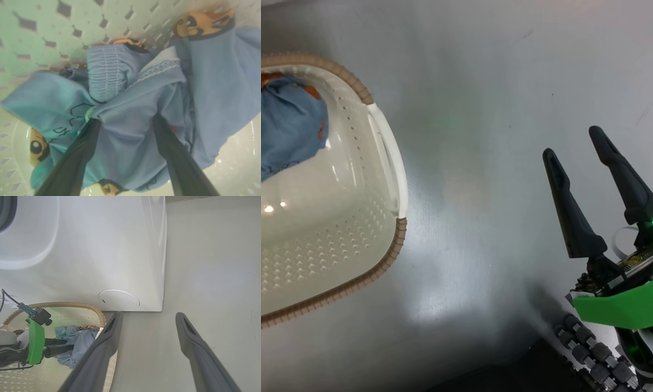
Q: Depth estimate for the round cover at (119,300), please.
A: 34 cm
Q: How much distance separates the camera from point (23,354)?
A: 26 cm
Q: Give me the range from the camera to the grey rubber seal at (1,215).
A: 22 cm
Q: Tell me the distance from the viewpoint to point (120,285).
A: 29 cm
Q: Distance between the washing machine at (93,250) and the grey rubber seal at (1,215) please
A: 15 cm
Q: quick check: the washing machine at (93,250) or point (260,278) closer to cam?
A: The washing machine at (93,250)
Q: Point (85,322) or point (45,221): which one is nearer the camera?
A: Point (45,221)
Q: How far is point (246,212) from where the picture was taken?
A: 53 cm
